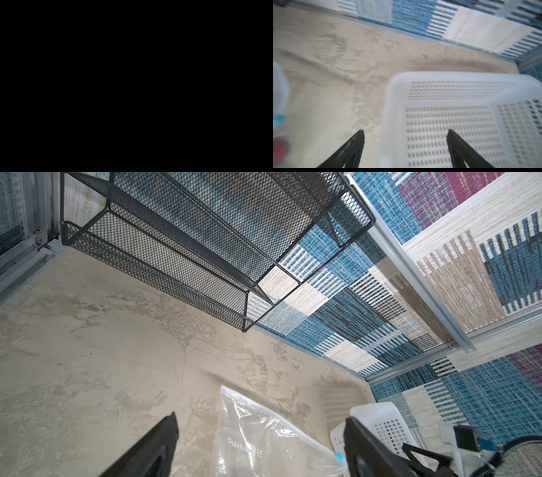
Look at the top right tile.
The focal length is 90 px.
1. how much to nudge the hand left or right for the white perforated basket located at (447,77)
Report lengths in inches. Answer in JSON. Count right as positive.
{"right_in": 3.3}
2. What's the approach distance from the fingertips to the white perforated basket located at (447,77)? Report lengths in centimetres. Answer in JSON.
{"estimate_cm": 10.7}
